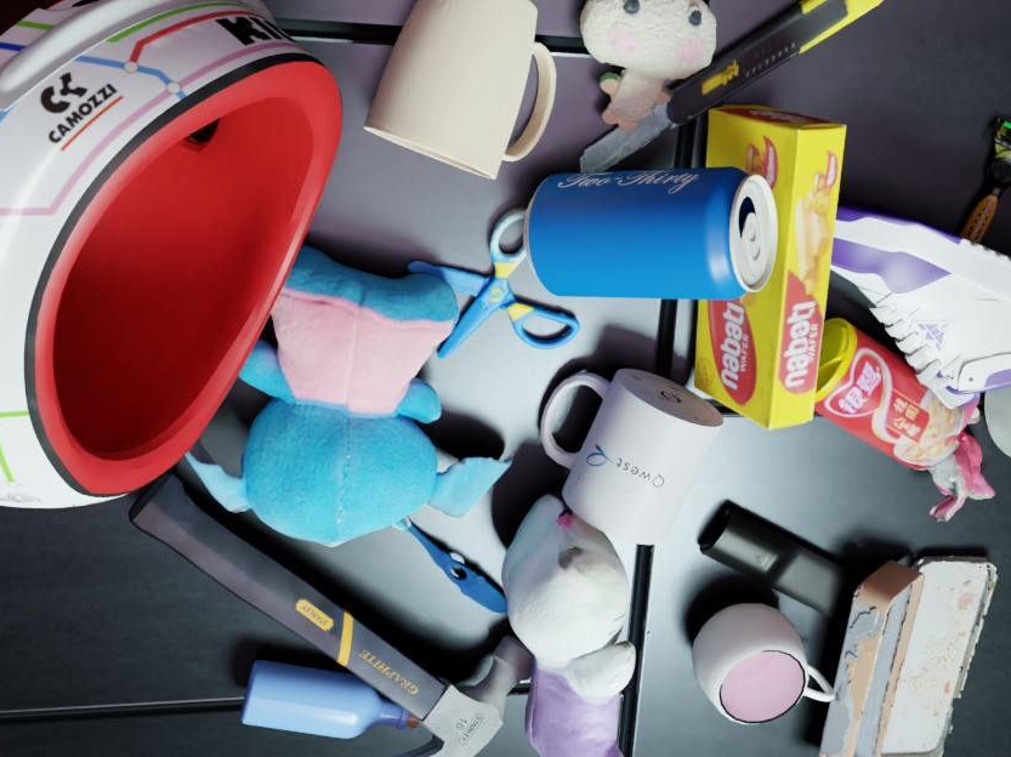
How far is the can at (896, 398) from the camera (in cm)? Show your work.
Opposite edges: (819, 359), (954, 449)
True size across the view ~ 11.9 cm
Size in the image = sqrt((954 - 819)**2 + (449 - 359)**2) = 162 px
Focal length ~ 1110 px
Distance from the camera = focal length * true size / size in the image = 1110 * 11.9 / 162 = 81.5 cm
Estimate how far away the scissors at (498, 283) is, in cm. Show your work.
Opposite edges: (500, 217), (562, 346)
True size across the view ~ 9.7 cm
Size in the image = sqrt((562 - 500)**2 + (346 - 217)**2) = 143 px
Distance from the camera = focal length * true size / size in the image = 1110 * 9.7 / 143 = 75.3 cm
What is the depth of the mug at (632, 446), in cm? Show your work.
Opposite edges: (662, 376), (588, 524)
True size across the view ~ 11.8 cm
Size in the image = sqrt((662 - 588)**2 + (524 - 376)**2) = 165 px
Distance from the camera = focal length * true size / size in the image = 1110 * 11.8 / 165 = 79.4 cm
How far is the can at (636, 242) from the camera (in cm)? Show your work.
Opposite edges: (526, 233), (777, 233)
True size across the view ~ 15.7 cm
Size in the image = 777 - 526 = 251 px
Distance from the camera = focal length * true size / size in the image = 1110 * 15.7 / 251 = 69.4 cm
